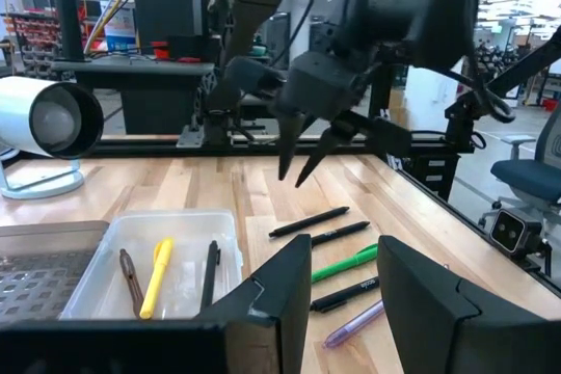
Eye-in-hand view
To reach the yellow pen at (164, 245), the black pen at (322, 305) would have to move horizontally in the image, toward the left.
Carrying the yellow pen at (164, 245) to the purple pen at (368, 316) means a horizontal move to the right in the frame.
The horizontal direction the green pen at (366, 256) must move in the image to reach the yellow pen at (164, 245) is left.
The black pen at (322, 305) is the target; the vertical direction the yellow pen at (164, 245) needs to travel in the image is down.
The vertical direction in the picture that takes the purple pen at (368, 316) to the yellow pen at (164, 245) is up.
